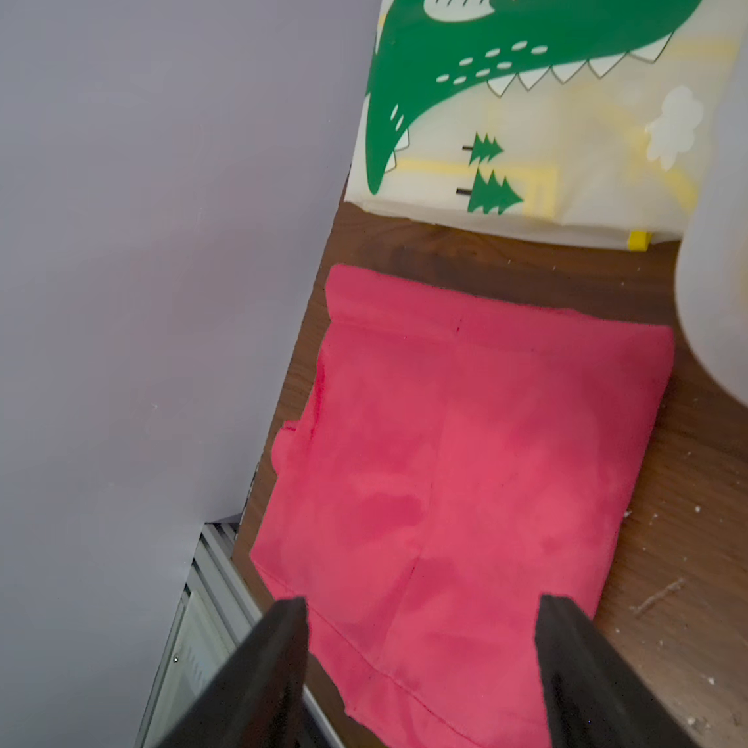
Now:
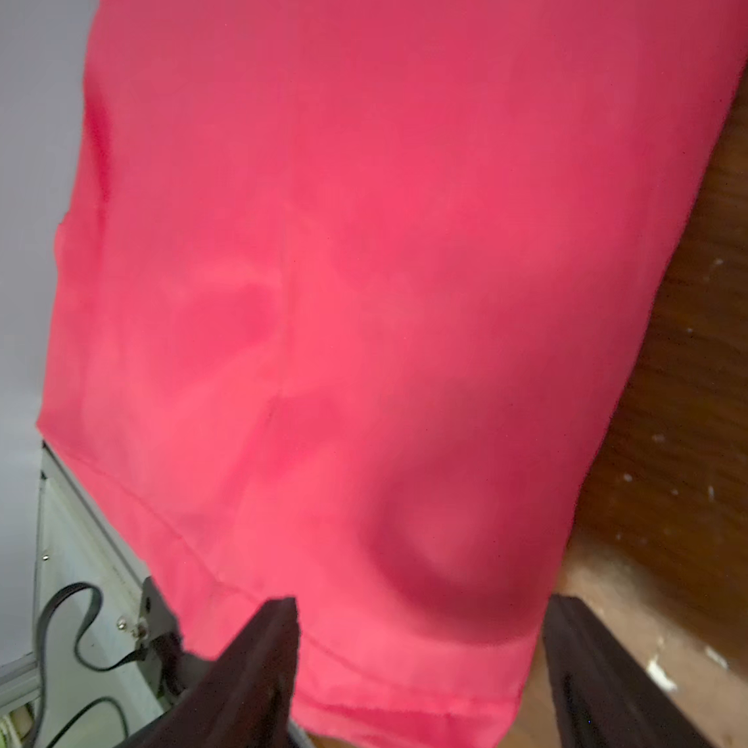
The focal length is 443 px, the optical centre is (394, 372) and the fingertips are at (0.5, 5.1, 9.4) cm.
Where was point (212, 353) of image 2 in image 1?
[386, 530]
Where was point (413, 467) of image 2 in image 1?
[498, 610]
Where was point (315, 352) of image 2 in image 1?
[448, 539]
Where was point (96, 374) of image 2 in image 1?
[296, 525]
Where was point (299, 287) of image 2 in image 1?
[438, 502]
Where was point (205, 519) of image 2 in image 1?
[363, 629]
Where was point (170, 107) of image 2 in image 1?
[374, 391]
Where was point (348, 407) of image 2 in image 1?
[460, 570]
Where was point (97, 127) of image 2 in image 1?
[320, 385]
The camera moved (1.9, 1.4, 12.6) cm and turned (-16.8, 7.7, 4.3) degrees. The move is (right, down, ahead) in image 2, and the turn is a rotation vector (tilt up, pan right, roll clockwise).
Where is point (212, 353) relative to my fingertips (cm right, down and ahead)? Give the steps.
Same point in image 1: (386, 530)
Lens distortion: small
Corrected for the turn = (386, 530) rotated by (16.8, -7.7, -4.3) degrees = (334, 397)
Parallax in x = 334 - 212 = 122 px
Pixels from centre = 334 - 394 = -60 px
Depth = (focal length * move right - pixels from centre * move ahead) / parallax = (443 * 1.9 - (-60) * 12.6) / 122 = (841.7 - (-756)) / 122 = 1597.7 / 122 = 13.1 cm
Right of the camera = (x - centre x) * depth / focal length = (212 - 394) * 13.1 / 443 = -5.4 cm
Down from the camera = (y - centre y) * depth / focal length = (353 - 372) * 13.1 / 443 = -0.6 cm
From the fingertips = (right, down, depth) - fingertips = (-5.4, -0.6, 13.1) - (0.5, 5.1, 9.4) = (-5.9, -5.7, 3.7) cm
Is that point where the fingertips would close? no
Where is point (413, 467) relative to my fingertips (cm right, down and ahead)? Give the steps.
Same point in image 1: (498, 610)
Lens distortion: small
Corrected for the turn = (498, 610) rotated by (16.8, -7.7, -4.3) degrees = (440, 453)
Parallax in x = 440 - 413 = 27 px
Pixels from centre = 440 - 394 = 46 px
Depth = (focal length * move right - pixels from centre * move ahead) / parallax = (443 * 1.9 - 46 * 12.6) / 27 = (841.7 - 579.6) / 27 = 262.1 / 27 = 9.7 cm
Right of the camera ≈ 0.4 cm
Down from the camera ≈ 1.9 cm
From the fingertips = (right, down, depth) - fingertips = (0.4, 1.9, 9.7) - (0.5, 5.1, 9.4) = (-0.1, -3.2, 0.3) cm
Is that point where the fingertips would close? no
